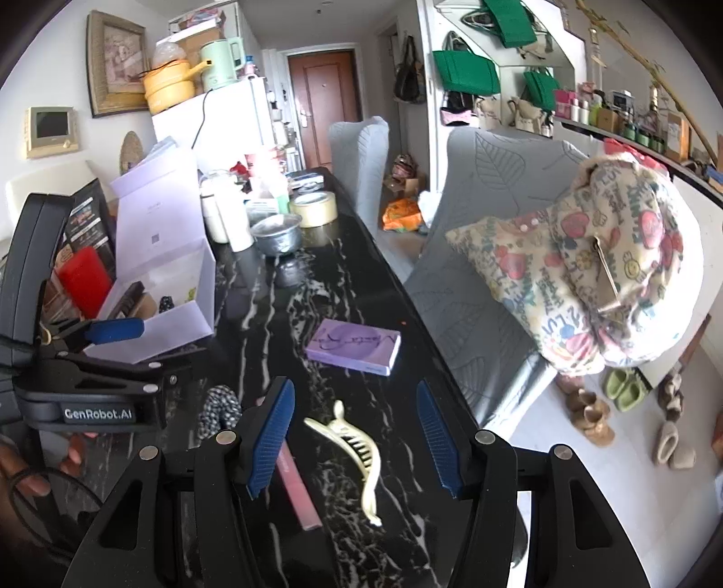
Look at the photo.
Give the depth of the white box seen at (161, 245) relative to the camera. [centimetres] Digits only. 44.4
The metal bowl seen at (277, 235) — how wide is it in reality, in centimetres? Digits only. 7.8
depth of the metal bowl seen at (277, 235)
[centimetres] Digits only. 43.7
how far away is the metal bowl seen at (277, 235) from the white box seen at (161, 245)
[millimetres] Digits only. 253
